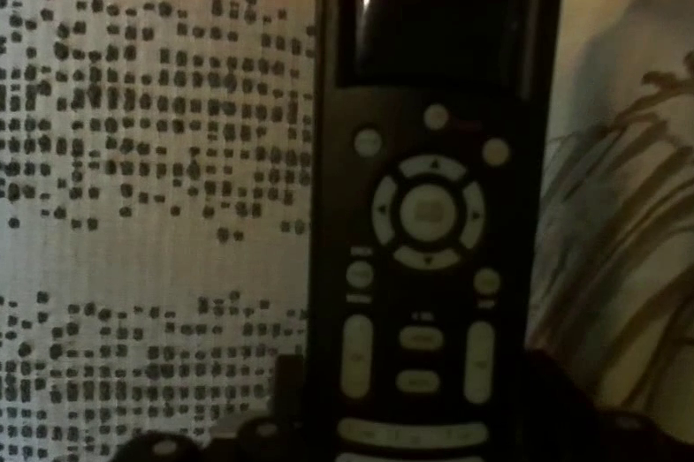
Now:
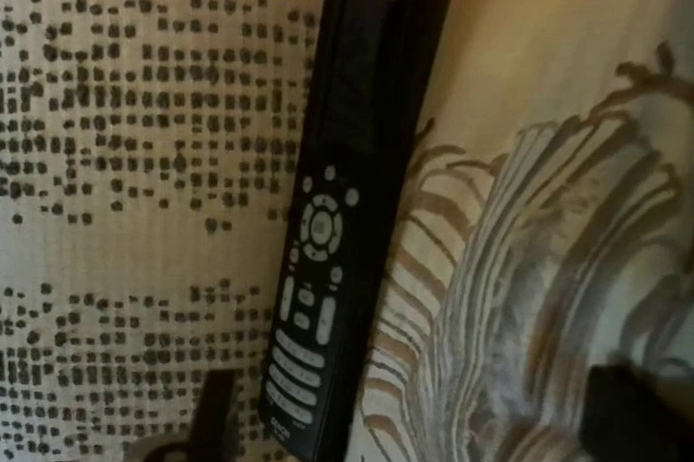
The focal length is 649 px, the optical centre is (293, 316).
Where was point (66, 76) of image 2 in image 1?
[78, 76]
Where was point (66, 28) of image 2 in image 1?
[80, 27]
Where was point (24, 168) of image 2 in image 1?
[25, 169]
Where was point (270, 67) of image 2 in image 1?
[287, 79]
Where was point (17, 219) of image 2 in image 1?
[13, 223]
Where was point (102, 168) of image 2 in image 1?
[111, 172]
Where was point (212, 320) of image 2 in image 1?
[220, 333]
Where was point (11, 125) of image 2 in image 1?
[13, 124]
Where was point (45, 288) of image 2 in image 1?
[41, 297]
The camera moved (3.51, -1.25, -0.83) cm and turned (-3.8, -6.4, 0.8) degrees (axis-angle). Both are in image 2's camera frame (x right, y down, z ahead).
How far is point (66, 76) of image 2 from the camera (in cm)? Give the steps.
Same point in image 1: (78, 76)
Lens distortion: small
Corrected for the turn = (78, 76) rotated by (3.8, 6.4, -0.8) degrees = (148, 37)
Shift in x = 148 - 66 = 82 px
Pixels from centre = 148 - 293 = -145 px
Depth = (focal length * move right - pixels from centre * move ahead) / shift = (649 * 3.51 - (-145) * (-0.83)) / 82 = (2277.99 - 120.35) / 82 = 2157.64 / 82 = 26.3 cm
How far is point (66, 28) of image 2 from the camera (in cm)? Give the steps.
Same point in image 1: (80, 27)
Lens distortion: small
Corrected for the turn = (80, 27) rotated by (3.8, 6.4, -0.8) degrees = (148, -14)
Shift in x = 148 - 66 = 82 px
Pixels from centre = 148 - 293 = -145 px
Depth = (focal length * move right - pixels from centre * move ahead) / shift = (649 * 3.51 - (-145) * (-0.83)) / 82 = (2277.99 - 120.35) / 82 = 2157.64 / 82 = 26.3 cm
